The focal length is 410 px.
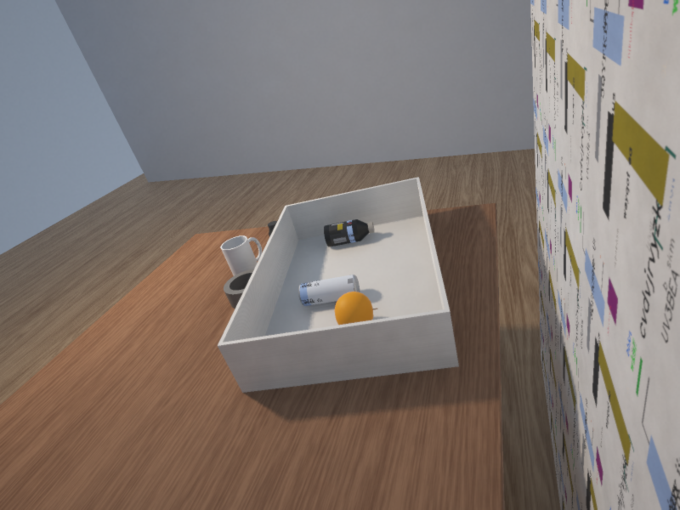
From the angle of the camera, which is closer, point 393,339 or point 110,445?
point 393,339

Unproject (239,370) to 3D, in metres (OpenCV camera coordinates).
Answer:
(-0.183, 0.209, 0.748)

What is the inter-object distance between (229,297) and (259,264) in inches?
5.48

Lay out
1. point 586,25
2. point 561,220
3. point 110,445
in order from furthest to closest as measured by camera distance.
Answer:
point 110,445, point 561,220, point 586,25

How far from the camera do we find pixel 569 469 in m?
0.772

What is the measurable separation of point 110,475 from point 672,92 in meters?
0.861

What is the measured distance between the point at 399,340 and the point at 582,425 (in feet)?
0.906

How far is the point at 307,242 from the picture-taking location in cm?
125.1

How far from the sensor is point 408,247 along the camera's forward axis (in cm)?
107.1

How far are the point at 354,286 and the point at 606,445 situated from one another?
56.2cm

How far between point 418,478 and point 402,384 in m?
0.164

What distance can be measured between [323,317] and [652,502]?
2.231 ft

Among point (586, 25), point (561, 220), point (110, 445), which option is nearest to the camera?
point (586, 25)

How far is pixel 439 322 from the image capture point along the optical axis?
0.654 metres

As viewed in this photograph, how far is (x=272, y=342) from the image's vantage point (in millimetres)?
706

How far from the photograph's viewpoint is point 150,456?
704 millimetres

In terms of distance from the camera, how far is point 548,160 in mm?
761

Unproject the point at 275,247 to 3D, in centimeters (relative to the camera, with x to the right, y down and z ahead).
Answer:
(-16.7, -1.9, 107.2)

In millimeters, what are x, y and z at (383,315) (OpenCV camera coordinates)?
(91, 127, 860)

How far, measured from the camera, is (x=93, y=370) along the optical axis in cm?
96.9

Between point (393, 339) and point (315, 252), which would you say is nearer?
point (393, 339)

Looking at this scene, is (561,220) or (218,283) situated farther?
(218,283)

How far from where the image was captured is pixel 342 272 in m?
1.050
